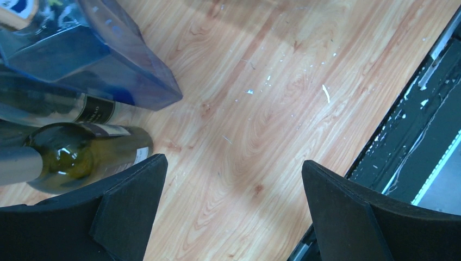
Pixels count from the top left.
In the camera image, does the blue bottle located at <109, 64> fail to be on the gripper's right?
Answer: Yes
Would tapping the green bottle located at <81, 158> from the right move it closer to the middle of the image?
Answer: No
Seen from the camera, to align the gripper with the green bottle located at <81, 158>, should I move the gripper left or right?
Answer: Left
